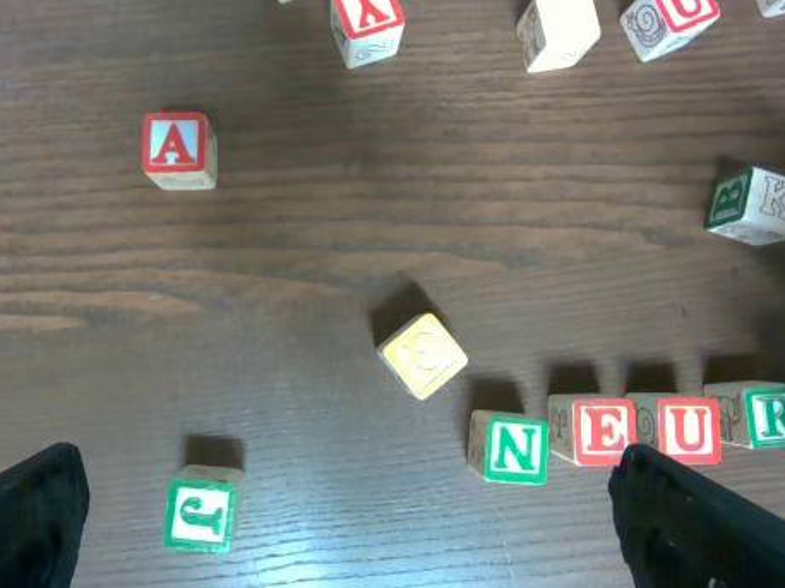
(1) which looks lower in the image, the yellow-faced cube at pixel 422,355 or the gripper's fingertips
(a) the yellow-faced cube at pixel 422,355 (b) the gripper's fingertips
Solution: b
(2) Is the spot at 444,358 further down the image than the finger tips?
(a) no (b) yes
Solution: a
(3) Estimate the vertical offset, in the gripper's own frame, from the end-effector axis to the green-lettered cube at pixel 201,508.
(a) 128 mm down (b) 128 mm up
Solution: a
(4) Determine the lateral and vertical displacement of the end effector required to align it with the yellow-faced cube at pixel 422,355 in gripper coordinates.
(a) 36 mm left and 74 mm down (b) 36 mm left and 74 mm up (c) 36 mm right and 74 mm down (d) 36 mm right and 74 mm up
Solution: c
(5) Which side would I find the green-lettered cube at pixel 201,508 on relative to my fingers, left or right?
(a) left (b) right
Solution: a
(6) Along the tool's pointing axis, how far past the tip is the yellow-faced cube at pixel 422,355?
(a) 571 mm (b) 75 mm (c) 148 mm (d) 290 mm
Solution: c
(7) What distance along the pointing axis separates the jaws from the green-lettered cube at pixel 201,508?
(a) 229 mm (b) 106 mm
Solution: b
